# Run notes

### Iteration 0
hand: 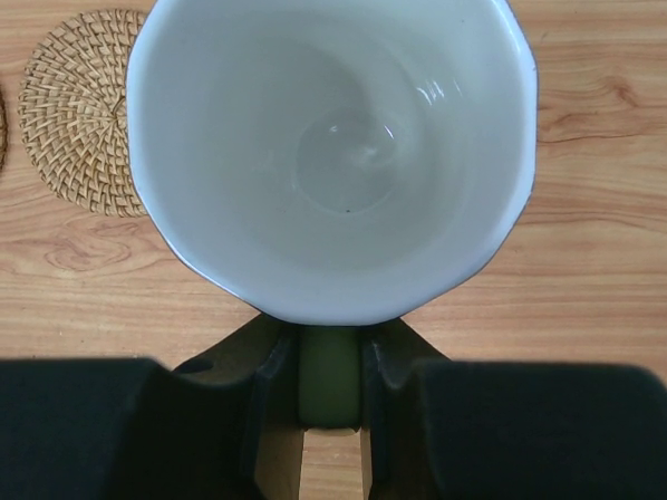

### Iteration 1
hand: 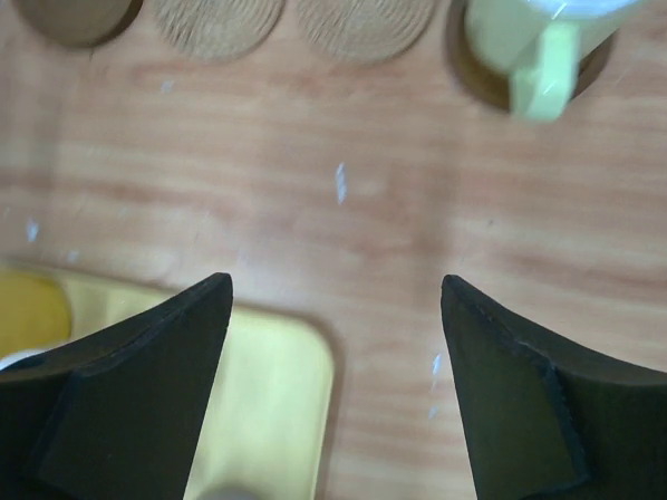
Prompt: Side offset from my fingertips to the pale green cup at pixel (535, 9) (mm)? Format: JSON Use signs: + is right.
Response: {"right_mm": 84}

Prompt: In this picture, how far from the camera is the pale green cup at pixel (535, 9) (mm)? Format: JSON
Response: {"value_mm": 184}


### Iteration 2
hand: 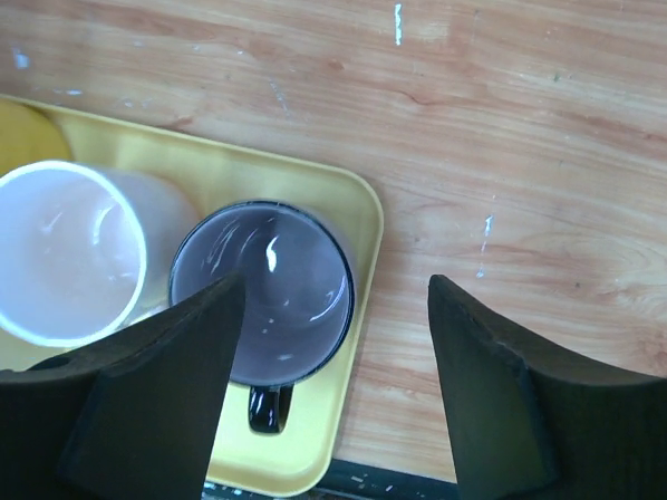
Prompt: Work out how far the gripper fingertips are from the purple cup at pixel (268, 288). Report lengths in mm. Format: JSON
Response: {"value_mm": 145}

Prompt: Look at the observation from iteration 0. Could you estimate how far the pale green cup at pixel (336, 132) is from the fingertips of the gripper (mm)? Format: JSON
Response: {"value_mm": 56}

